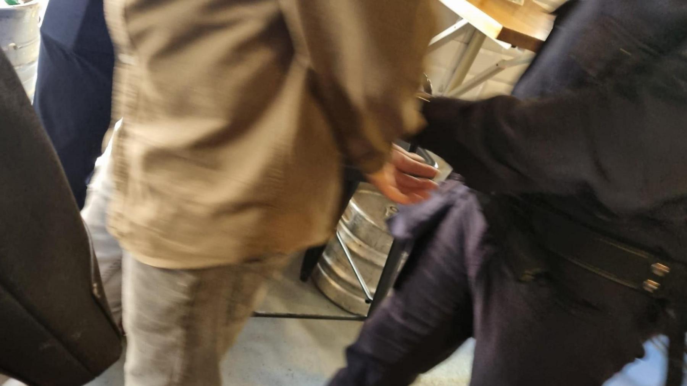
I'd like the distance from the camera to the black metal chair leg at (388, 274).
1986 mm
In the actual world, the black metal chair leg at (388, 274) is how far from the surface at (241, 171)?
1059 mm
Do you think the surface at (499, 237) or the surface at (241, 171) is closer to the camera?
The surface at (241, 171)
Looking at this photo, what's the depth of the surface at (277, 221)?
1069 mm
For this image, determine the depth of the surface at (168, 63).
1001 mm
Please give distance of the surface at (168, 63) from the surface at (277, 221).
326 mm
